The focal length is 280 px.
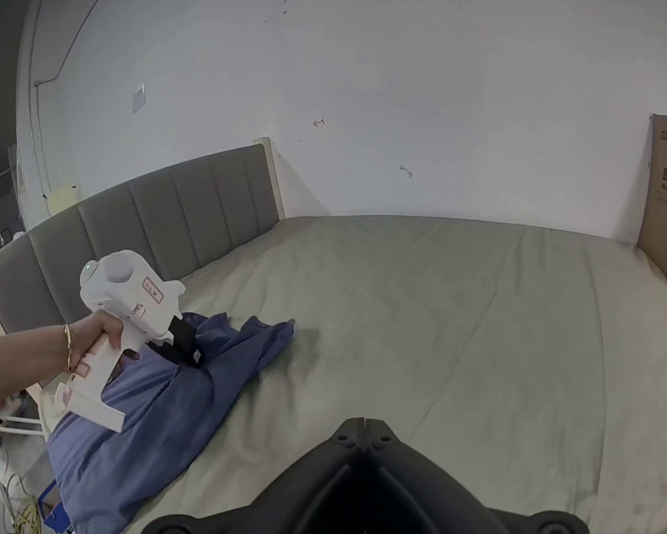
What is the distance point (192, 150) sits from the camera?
1.40m

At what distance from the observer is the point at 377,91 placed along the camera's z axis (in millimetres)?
883

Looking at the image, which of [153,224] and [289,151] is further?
[289,151]

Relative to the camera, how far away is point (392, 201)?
1.04 meters

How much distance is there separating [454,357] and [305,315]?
0.892 feet

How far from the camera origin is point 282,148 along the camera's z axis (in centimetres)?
115.8

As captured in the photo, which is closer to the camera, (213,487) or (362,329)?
(213,487)

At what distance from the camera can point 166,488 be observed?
0.716 feet

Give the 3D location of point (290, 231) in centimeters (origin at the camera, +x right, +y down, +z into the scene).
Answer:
(-16.3, -13.5, 103.7)

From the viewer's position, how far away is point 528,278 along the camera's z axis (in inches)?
19.50

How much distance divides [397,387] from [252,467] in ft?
0.66

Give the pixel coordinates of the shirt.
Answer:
[158,411]

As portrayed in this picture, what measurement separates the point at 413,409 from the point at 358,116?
3.275ft

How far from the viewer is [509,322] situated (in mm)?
385

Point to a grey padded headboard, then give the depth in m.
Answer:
(148, 220), 0.713 m

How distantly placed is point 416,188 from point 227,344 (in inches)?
33.28

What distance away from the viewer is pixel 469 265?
1.915ft

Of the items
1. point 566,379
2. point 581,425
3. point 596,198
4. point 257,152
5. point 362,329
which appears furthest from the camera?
point 257,152

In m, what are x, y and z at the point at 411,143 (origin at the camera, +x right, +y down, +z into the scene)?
(0.268, -0.449, 0.915)
